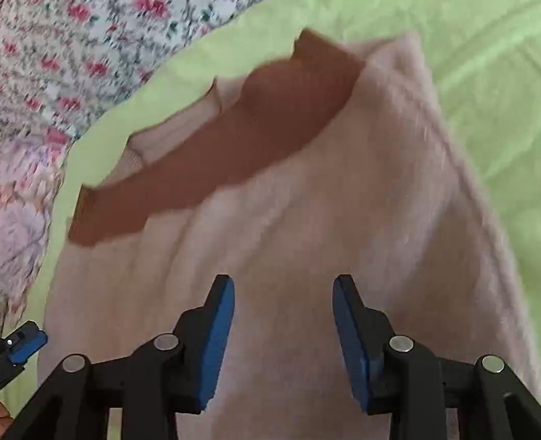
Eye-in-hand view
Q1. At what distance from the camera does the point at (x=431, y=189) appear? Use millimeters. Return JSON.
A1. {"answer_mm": 123}

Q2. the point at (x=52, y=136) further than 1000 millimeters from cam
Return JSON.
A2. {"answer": false}

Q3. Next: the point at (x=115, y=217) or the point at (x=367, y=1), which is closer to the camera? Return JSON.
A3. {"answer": "point at (x=367, y=1)"}

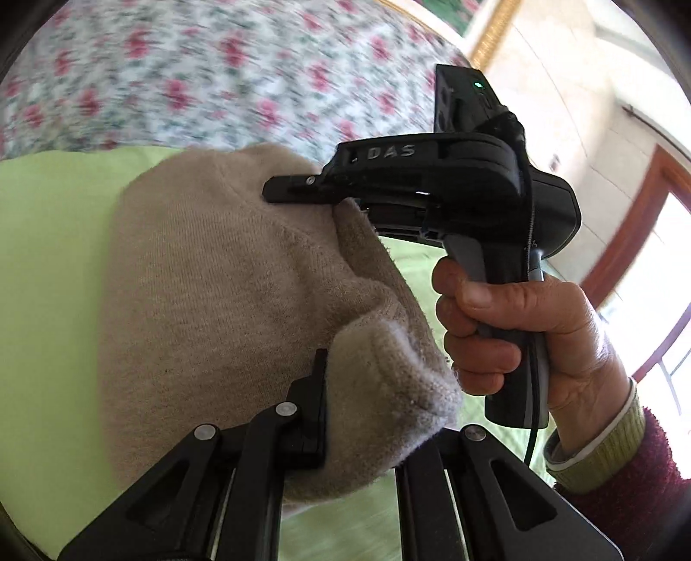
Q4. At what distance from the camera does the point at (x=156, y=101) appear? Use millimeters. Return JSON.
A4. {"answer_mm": 241}

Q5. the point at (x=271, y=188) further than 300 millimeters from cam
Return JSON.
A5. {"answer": false}

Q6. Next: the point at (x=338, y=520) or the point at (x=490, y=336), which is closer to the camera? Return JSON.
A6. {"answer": "point at (x=490, y=336)"}

